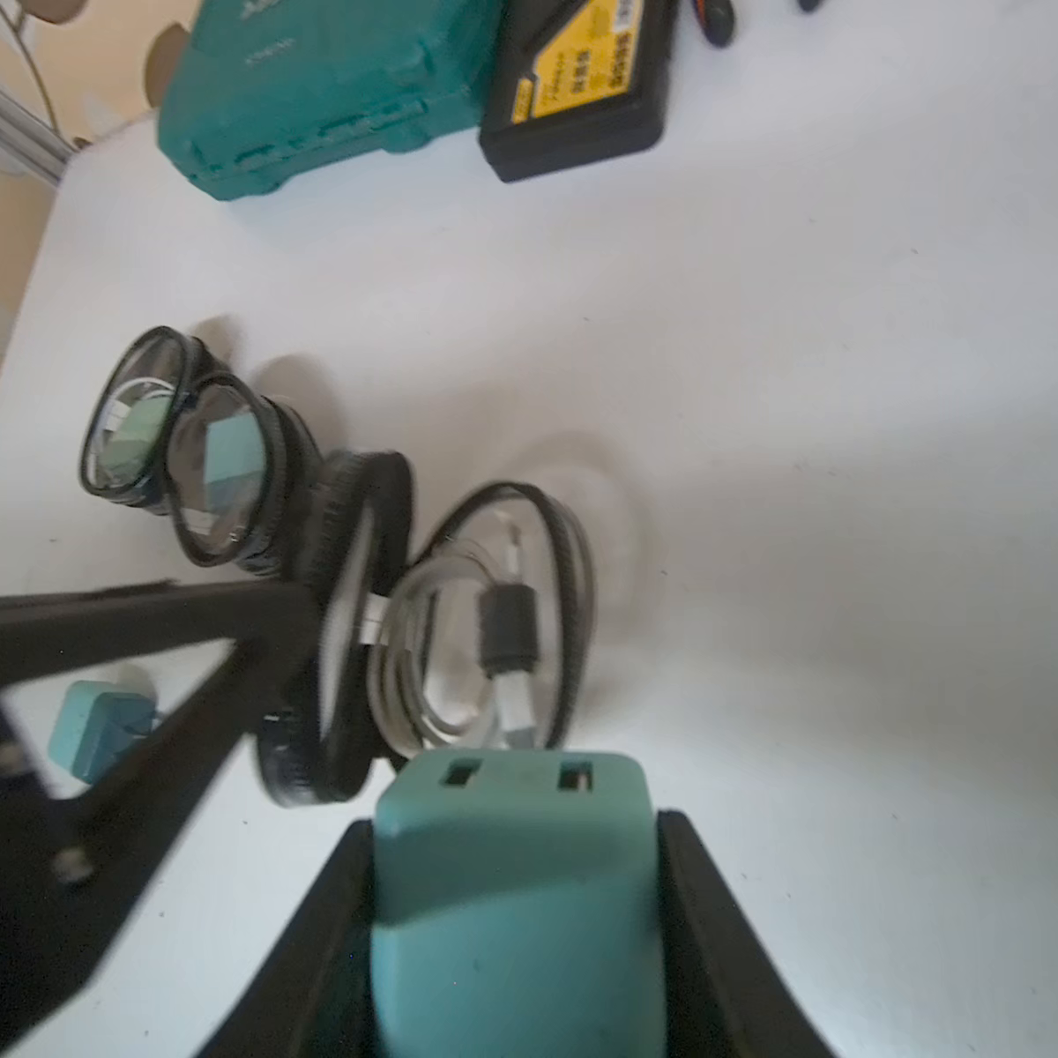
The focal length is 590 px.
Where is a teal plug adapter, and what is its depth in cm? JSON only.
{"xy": [516, 881], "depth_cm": 7.7}
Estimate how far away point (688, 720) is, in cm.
20.4
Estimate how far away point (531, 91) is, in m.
0.284
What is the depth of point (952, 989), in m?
0.157
